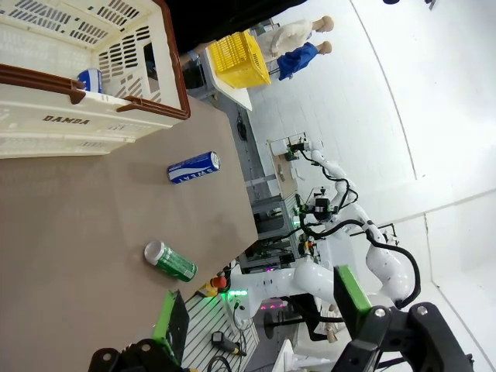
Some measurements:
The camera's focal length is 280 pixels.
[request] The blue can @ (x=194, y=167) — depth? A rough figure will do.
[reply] approximately 0.70 metres
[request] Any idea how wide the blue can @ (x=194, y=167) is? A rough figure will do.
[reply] approximately 0.05 metres
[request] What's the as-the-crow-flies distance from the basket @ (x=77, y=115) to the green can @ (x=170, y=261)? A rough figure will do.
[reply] approximately 0.37 metres
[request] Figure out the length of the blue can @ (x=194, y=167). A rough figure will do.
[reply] approximately 0.14 metres
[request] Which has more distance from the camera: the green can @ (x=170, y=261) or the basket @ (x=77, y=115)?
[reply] the green can
